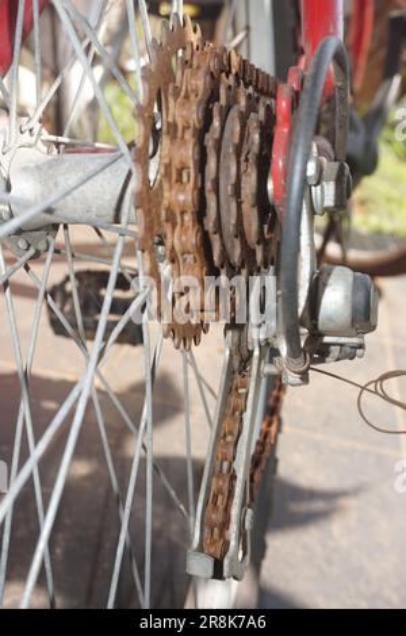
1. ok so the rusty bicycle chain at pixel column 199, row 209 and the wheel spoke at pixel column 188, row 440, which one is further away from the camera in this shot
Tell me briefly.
Farther: the wheel spoke
